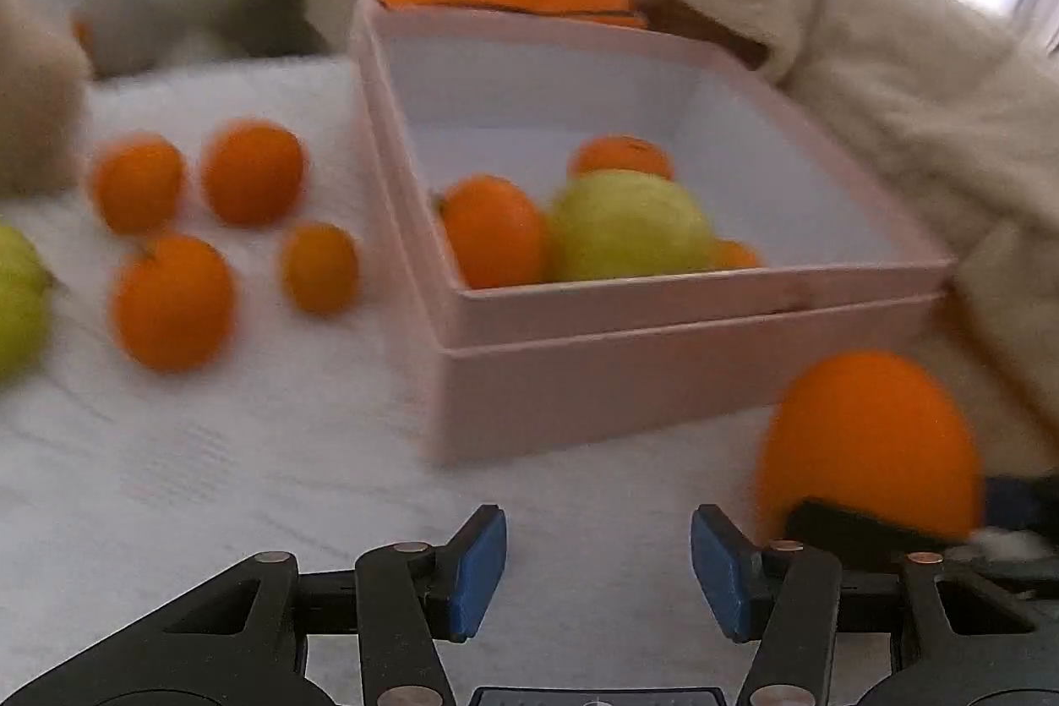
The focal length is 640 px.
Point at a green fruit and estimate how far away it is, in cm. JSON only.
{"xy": [614, 221], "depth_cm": 19.1}
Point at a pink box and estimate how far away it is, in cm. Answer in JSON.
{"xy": [464, 91], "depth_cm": 28.3}
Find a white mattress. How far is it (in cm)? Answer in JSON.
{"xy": [74, 500], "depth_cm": 12.8}
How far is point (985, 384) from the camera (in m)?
0.25
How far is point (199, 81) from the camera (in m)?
0.28
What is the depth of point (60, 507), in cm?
12.4
